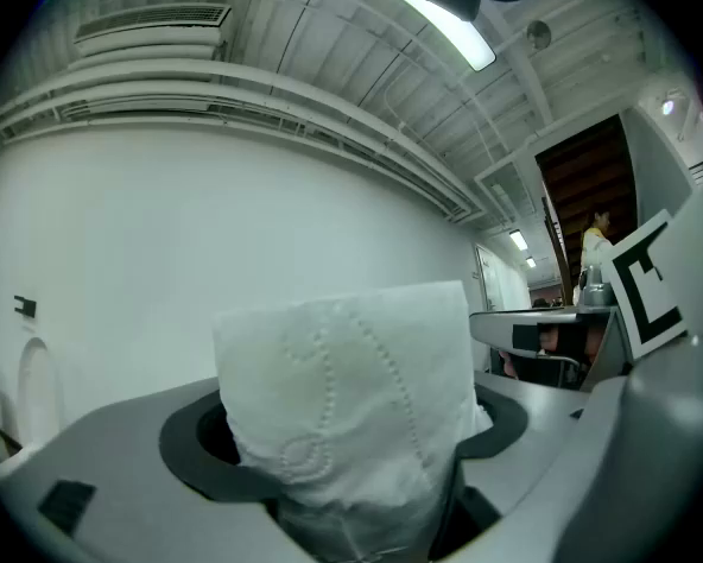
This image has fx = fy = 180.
How far is it from point (314, 185) over to point (463, 172)? Answer in cm.
Answer: 199
How far off is point (266, 190) from whoever took this picture? Answer in cm.
Answer: 109
At what distance from the camera does point (501, 219) appear? Answer in cm.
Answer: 250
